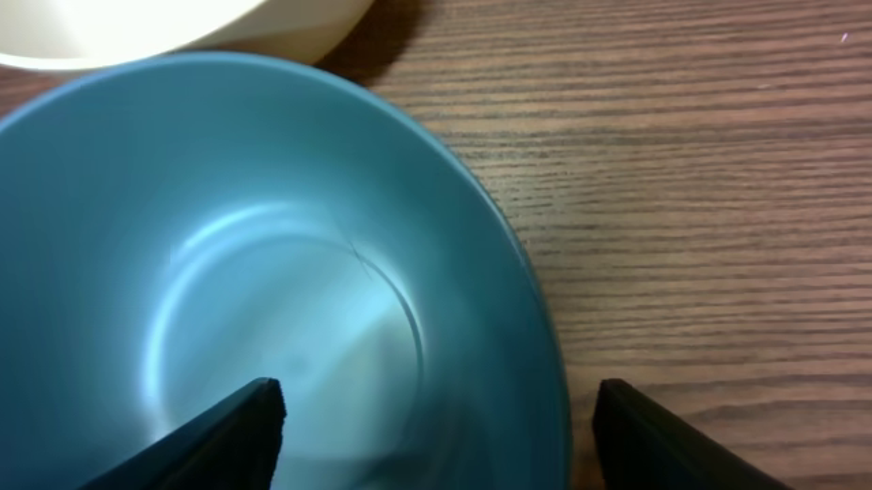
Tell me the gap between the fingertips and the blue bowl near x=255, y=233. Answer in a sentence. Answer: From the end effector fingertips to the blue bowl it is 10.2 centimetres.
